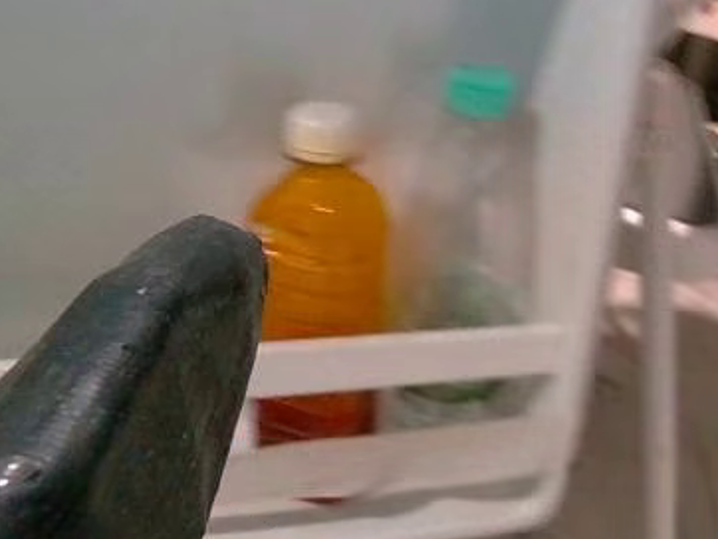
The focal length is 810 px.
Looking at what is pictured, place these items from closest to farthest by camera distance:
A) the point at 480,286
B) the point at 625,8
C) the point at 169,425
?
1. the point at 169,425
2. the point at 625,8
3. the point at 480,286

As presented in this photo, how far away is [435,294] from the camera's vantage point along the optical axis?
390 millimetres

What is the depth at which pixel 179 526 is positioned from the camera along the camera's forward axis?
0.078 metres

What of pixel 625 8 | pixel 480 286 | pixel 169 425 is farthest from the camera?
pixel 480 286

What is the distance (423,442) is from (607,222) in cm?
13.8

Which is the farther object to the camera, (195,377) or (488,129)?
(488,129)

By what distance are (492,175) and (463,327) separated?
79 millimetres

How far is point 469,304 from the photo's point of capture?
392mm

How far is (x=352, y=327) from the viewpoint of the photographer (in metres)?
0.358

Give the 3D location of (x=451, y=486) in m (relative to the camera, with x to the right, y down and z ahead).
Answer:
(0.045, 0.105, 0.395)

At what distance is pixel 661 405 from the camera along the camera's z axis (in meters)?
0.575

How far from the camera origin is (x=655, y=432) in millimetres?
584

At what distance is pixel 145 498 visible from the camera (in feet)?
0.230

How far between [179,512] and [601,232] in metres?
0.280

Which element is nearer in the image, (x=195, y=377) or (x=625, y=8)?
(x=195, y=377)

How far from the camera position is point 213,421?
8.5cm

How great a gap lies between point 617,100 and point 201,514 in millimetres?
265

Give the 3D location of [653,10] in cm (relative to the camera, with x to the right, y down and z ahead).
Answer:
(10.9, -9.6, 28.0)

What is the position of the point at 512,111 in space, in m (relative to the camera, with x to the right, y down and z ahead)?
(0.067, -0.069, 0.342)

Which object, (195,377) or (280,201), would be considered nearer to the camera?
(195,377)

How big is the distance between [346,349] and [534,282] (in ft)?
0.319

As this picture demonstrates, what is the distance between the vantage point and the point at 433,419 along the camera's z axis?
384mm

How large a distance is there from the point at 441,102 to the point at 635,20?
0.096 meters
